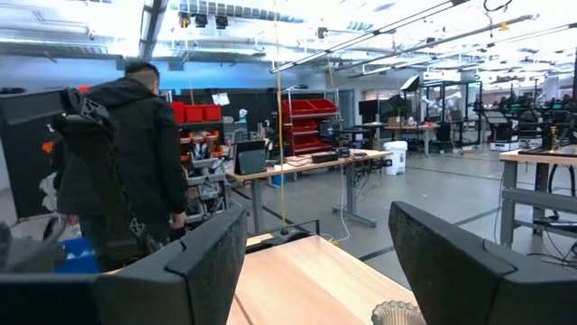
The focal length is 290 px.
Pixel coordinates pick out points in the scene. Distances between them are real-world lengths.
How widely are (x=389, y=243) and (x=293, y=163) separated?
1.139 metres

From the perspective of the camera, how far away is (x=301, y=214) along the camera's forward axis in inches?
140.40

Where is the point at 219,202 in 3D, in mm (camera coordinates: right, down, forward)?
(-571, 315, 2351)

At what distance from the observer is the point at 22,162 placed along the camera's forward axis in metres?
2.328

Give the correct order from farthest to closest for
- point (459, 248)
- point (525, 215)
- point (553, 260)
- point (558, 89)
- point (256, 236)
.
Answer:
point (558, 89), point (525, 215), point (553, 260), point (256, 236), point (459, 248)

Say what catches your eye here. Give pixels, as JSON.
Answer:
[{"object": "dark jacket", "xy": [135, 153]}]

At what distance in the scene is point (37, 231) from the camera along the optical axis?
29.8 centimetres

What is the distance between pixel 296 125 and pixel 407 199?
243.3 cm

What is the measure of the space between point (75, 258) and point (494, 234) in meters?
3.449

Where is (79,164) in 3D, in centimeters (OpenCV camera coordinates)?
(-76.9, 0.3, 104.9)

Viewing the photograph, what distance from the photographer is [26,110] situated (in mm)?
358

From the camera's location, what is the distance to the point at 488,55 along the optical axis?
208.68 inches

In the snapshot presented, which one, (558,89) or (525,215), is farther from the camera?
(558,89)

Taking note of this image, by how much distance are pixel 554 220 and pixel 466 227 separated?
0.695 metres

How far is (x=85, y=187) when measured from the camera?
104.7 cm

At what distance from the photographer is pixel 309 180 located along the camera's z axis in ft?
16.936

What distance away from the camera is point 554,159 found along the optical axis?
6.437 ft

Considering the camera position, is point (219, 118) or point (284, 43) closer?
point (219, 118)
